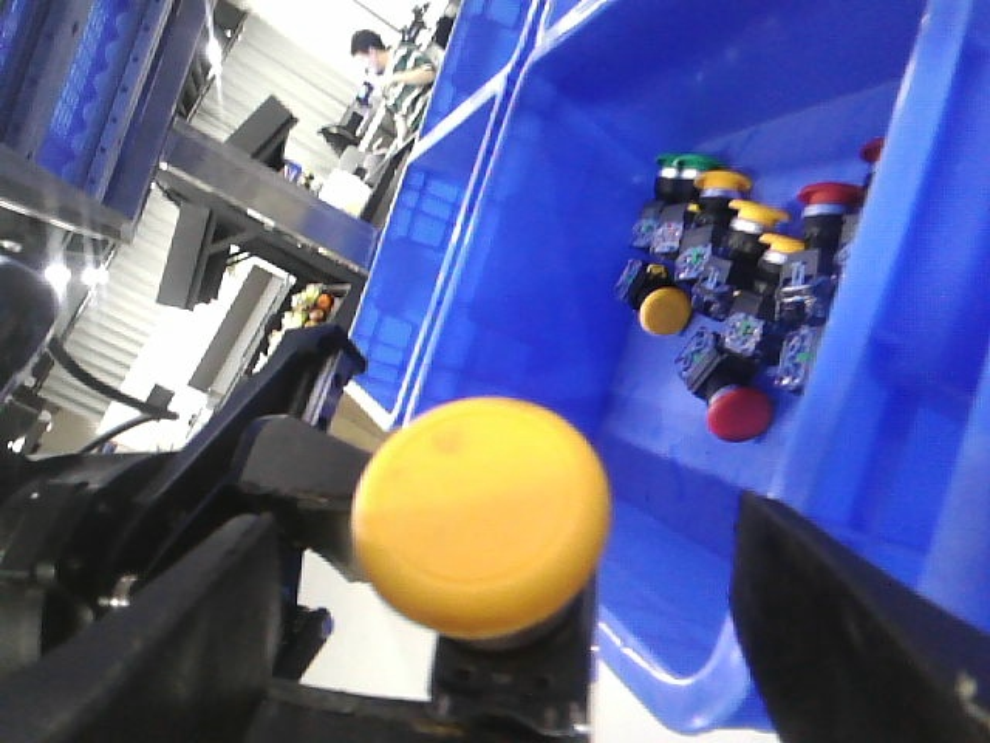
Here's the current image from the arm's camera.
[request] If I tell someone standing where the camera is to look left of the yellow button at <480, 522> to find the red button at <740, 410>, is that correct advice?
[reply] no
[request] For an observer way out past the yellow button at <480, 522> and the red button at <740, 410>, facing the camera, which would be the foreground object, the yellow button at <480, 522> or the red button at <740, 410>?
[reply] the red button
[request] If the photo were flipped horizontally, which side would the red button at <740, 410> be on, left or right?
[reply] left
